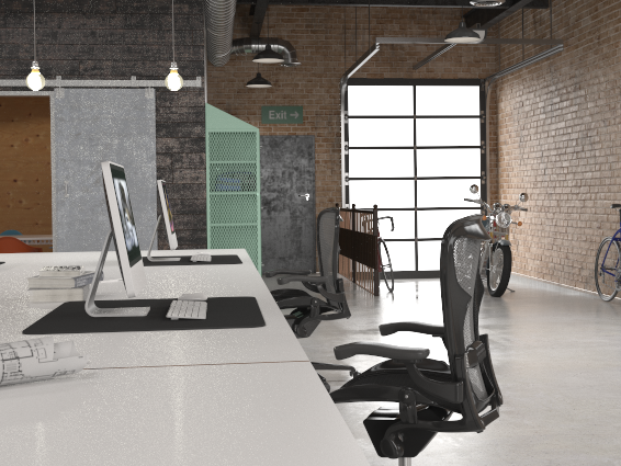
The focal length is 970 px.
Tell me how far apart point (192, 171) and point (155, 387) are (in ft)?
25.5

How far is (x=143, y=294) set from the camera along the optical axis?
3.88 metres

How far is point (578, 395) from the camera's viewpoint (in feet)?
18.0

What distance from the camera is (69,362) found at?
2037 mm

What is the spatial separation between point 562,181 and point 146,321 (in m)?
9.95

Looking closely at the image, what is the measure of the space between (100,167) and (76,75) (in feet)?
3.02

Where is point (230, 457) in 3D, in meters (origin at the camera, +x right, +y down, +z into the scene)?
(-0.11, 0.32, 1.41)

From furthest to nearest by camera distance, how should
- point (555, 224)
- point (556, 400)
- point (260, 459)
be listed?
point (555, 224) > point (556, 400) > point (260, 459)

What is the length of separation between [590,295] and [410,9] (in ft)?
19.4

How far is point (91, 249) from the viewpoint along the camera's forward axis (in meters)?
9.52

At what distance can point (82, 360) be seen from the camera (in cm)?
205

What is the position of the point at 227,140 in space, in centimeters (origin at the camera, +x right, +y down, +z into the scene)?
(-85, -95, 1000)

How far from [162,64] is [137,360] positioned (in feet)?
24.9

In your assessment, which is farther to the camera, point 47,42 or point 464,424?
point 47,42

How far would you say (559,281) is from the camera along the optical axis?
12.4 meters

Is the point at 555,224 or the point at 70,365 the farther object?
the point at 555,224

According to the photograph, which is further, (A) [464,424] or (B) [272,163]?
(B) [272,163]

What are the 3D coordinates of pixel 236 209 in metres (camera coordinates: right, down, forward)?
(-0.76, -0.24, 10.03)

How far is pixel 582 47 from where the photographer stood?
11.4 metres

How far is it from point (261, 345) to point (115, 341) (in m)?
0.41

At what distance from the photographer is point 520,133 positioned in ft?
45.2

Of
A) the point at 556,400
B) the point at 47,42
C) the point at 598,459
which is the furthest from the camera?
the point at 47,42

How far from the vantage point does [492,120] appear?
591 inches
